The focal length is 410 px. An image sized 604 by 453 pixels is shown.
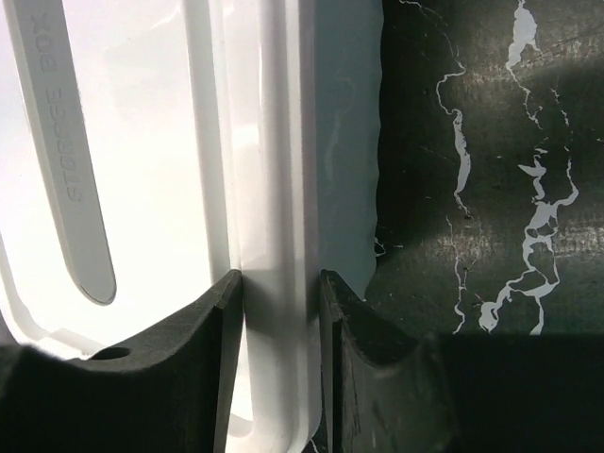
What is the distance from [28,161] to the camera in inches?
7.39

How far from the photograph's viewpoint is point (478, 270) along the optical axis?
0.253 meters

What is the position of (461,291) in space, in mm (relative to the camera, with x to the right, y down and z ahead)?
(102, 42, 262)

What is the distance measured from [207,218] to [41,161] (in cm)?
9.4

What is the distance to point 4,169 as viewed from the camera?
202 mm

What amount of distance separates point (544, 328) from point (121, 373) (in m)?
0.260

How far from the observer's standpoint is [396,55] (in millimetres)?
240

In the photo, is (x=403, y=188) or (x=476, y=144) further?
(x=403, y=188)

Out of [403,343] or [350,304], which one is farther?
[350,304]

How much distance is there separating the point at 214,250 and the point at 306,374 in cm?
5.6

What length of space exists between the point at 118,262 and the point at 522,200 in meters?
0.213

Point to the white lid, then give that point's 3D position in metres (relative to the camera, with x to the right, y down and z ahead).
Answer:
[156,141], at (-0.052, -0.030, 0.146)

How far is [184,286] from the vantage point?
16.1cm

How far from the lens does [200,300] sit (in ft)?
0.363

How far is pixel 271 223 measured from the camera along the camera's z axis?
0.129 m

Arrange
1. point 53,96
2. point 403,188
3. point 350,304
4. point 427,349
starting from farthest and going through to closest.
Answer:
1. point 403,188
2. point 53,96
3. point 350,304
4. point 427,349

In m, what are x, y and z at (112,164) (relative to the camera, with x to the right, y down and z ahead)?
(-0.074, -0.024, 0.160)

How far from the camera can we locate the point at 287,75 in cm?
11.8
